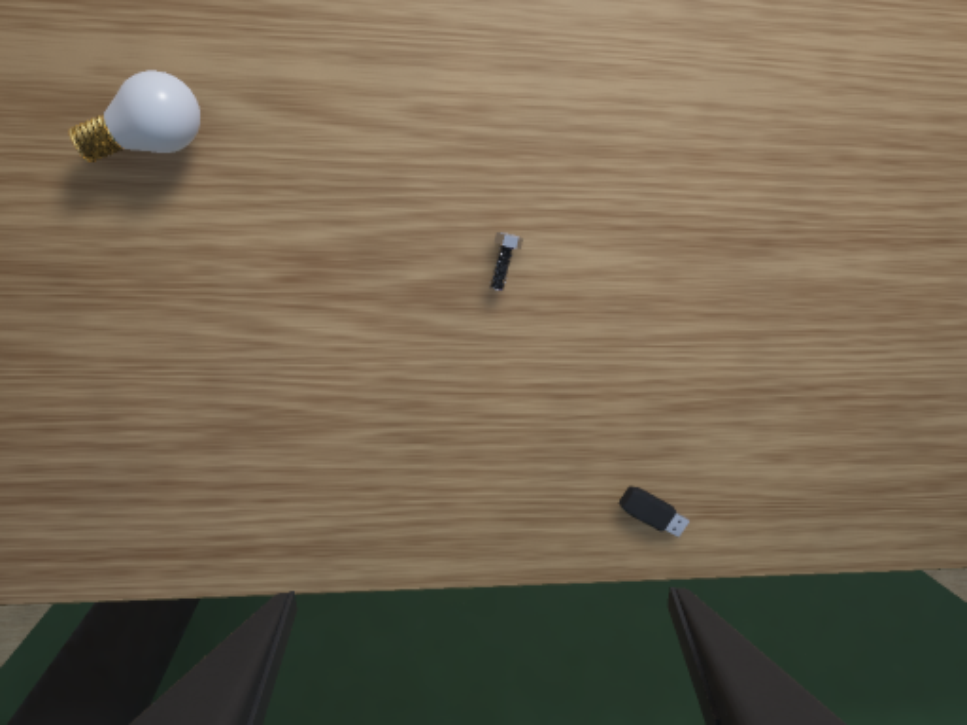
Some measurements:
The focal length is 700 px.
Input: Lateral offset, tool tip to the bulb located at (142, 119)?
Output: left: 14.4 cm
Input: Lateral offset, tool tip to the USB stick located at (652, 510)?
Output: right: 9.9 cm
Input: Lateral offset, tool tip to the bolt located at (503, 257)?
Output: right: 1.2 cm
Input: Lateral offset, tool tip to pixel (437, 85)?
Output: left: 2.0 cm
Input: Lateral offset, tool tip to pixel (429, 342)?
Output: left: 2.6 cm
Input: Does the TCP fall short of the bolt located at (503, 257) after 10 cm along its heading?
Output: yes
